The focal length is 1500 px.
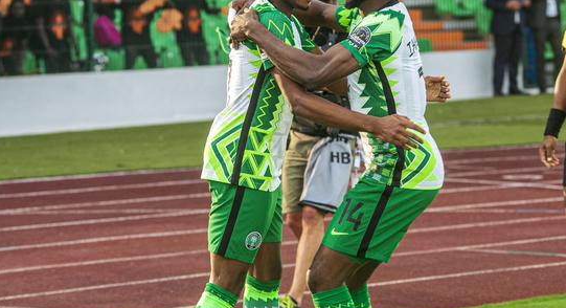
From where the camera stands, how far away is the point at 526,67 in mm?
28502

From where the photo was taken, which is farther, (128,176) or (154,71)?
(154,71)

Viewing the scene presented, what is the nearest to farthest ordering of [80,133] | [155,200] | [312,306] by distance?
[312,306], [155,200], [80,133]

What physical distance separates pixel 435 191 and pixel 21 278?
5.23m

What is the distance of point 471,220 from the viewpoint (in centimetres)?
1326

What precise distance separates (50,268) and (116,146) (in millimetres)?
9467

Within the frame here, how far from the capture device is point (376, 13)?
20.9ft

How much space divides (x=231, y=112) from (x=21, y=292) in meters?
4.34

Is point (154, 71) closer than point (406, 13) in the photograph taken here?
No

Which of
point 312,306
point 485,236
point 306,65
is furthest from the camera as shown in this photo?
point 485,236

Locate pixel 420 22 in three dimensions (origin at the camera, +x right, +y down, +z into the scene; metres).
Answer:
(2.62, -2.51, 28.59)

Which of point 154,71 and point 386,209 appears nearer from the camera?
point 386,209

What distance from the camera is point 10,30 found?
2253 centimetres

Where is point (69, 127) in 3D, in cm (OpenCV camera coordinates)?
(-335, -42, 2362)

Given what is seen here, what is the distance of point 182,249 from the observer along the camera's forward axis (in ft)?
39.5

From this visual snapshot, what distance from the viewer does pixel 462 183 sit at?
1579cm

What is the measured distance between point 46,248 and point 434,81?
20.1 ft

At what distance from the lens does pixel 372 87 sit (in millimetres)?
6406

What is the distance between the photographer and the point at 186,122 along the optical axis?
24450 mm

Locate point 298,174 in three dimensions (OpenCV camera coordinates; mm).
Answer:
(97, 127, 9298)

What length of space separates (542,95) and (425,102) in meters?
21.7

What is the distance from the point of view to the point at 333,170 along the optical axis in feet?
30.1

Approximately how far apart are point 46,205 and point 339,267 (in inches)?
353
